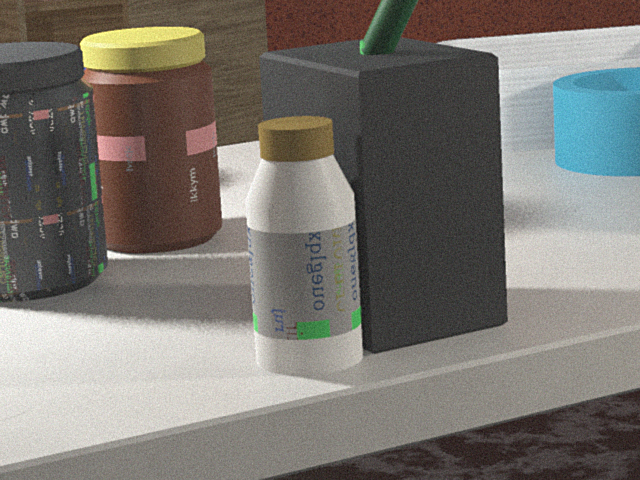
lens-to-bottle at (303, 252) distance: 761 millimeters
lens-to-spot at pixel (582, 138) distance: 1113 millimeters
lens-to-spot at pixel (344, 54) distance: 817 millimeters
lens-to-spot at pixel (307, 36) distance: 4114 millimeters
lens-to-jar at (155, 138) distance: 970 millimeters
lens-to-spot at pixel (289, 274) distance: 763 millimeters
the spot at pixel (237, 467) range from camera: 734 millimeters
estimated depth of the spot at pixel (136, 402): 751 millimeters
